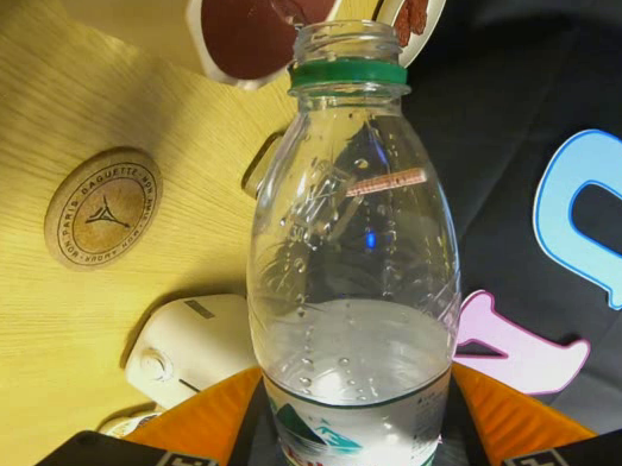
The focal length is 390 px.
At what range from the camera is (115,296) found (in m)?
0.293

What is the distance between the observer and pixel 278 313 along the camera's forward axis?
10.1 centimetres

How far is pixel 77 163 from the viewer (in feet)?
0.691

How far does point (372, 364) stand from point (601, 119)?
728 millimetres

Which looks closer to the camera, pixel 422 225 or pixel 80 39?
pixel 422 225

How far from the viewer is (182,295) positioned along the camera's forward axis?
38.1 centimetres

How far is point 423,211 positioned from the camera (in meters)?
0.094

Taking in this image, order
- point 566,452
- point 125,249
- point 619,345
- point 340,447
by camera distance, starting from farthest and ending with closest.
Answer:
point 619,345
point 125,249
point 340,447
point 566,452

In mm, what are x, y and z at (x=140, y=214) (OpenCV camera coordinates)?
(-129, -14, 276)

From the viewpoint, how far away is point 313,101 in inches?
3.75

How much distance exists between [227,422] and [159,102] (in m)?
0.228

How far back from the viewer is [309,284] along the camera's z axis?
0.096 metres

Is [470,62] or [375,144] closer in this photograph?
[375,144]

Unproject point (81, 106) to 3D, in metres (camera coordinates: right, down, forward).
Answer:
(-0.140, -0.081, 0.191)

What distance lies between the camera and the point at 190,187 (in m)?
0.315

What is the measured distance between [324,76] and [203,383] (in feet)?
1.024

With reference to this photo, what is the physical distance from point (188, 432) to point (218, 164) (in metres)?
0.272
